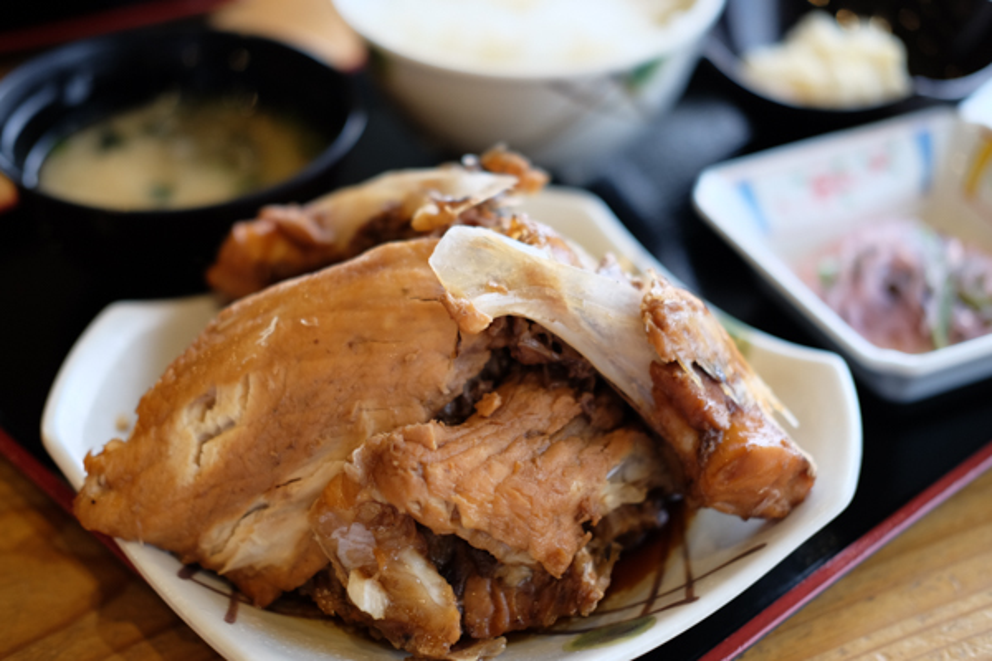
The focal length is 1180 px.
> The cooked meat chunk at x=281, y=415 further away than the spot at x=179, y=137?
Nope.
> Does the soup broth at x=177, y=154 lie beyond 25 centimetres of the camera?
Yep.
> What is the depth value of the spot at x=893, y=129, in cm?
Approximately 41.7 centimetres.
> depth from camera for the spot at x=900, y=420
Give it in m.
Approximately 0.332 metres.
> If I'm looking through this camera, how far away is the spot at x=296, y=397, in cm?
Approximately 25.7 centimetres.
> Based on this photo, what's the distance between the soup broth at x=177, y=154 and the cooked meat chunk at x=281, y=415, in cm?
Approximately 17.8 centimetres.
